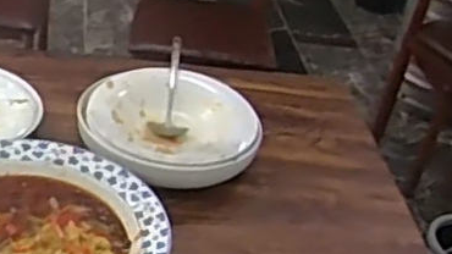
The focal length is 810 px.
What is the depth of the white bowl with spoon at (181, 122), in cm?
136.9
